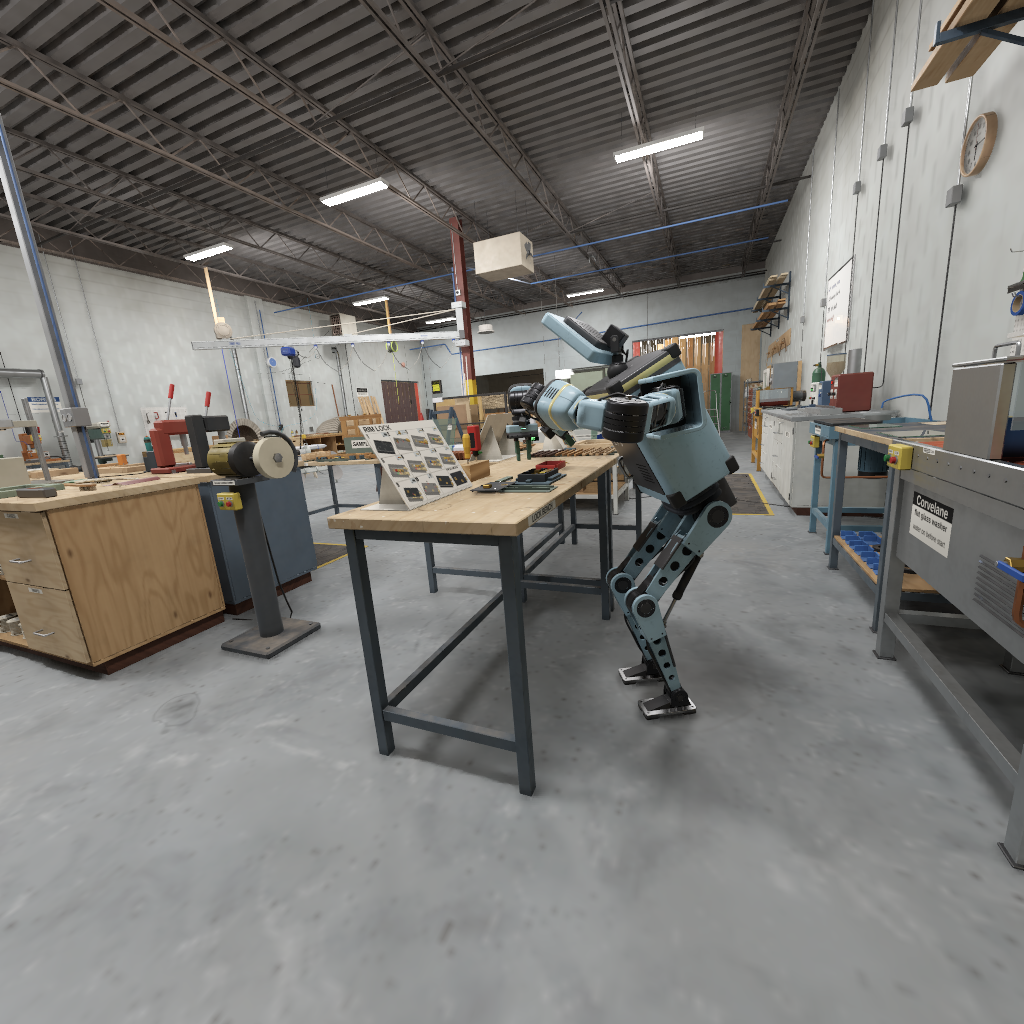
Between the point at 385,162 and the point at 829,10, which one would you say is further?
the point at 385,162

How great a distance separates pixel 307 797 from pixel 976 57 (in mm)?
4577

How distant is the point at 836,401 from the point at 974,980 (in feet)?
14.060

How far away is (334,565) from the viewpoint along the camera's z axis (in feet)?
12.304

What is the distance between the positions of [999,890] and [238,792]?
2.032 meters

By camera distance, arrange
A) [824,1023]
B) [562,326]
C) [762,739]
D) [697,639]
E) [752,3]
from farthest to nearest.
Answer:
[752,3], [697,639], [762,739], [562,326], [824,1023]

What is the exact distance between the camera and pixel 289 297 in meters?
11.678

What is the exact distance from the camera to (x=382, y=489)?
150.3 cm

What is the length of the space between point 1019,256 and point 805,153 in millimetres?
6933

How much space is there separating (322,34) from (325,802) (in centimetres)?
635.7

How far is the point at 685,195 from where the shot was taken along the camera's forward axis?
8.459 metres

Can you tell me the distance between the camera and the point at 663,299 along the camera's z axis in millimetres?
14219

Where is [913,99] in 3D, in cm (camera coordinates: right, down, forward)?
(317.6, -326.3, 357.7)

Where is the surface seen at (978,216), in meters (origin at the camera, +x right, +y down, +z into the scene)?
(2.762, -1.750, 2.678)

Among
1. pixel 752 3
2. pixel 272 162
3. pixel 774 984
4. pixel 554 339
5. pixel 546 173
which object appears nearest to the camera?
pixel 774 984

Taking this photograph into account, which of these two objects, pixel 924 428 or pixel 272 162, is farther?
pixel 272 162

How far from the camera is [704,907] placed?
1.030 metres

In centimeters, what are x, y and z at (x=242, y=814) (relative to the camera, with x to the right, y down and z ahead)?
(-82.0, 92.1, 137.6)

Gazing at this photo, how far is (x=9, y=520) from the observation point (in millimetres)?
2142

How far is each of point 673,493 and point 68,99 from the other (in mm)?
7794

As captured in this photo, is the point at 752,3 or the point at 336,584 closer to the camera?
the point at 336,584

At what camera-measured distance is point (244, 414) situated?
1111.8 cm

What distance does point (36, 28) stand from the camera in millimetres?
4067
